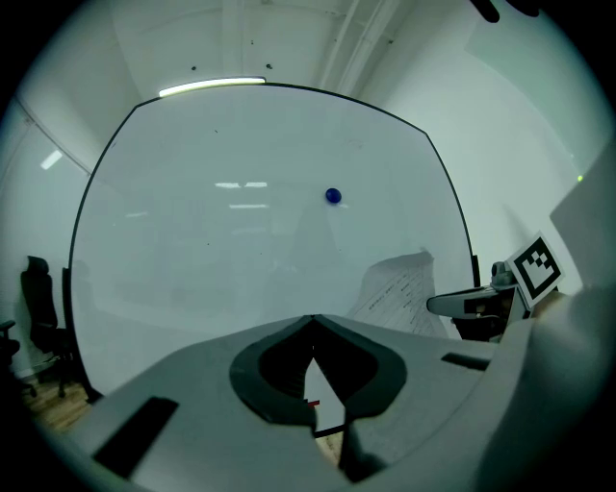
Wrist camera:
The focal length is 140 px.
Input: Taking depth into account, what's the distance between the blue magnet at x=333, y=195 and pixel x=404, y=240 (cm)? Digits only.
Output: 17.9
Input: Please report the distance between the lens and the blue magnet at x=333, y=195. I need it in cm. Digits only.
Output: 24.6
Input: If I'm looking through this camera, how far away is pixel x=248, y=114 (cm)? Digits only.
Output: 25.8
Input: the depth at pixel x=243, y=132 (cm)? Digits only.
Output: 24.4
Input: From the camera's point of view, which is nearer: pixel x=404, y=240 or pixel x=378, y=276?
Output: pixel x=378, y=276
